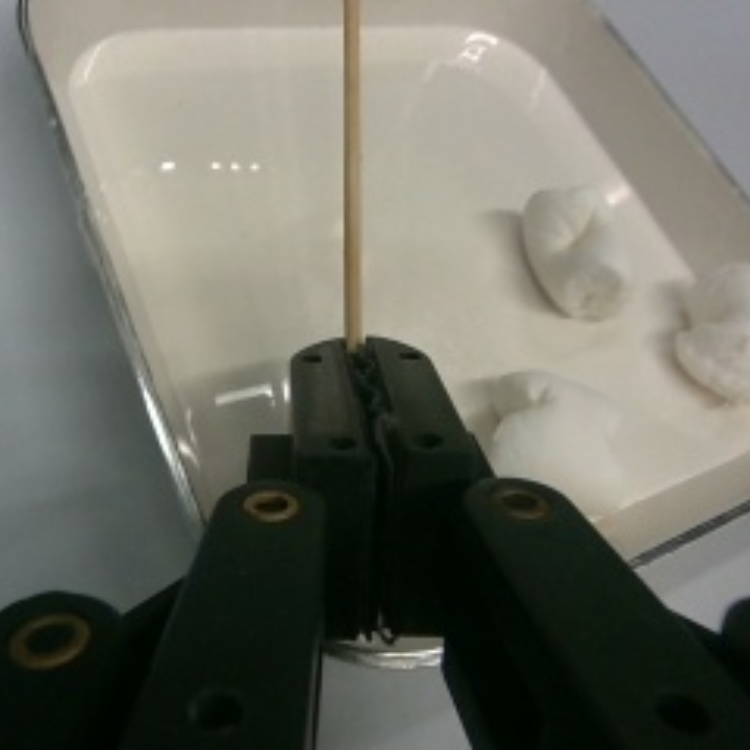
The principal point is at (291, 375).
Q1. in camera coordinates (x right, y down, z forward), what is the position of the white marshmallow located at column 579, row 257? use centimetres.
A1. (6.1, -2.5, 14.3)

